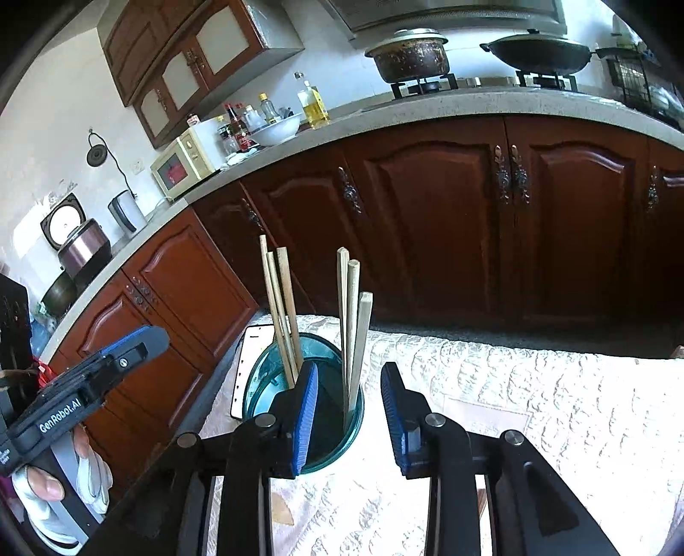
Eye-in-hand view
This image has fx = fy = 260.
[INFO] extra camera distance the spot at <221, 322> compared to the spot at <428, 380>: 0.920 m
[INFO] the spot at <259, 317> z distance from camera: 1.412 m
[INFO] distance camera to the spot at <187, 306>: 1.026 m
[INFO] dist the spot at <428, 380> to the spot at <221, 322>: 1.155 m
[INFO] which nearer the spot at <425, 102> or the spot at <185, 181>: the spot at <425, 102>
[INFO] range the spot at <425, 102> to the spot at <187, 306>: 1.147 m
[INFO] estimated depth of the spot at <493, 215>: 0.545 m
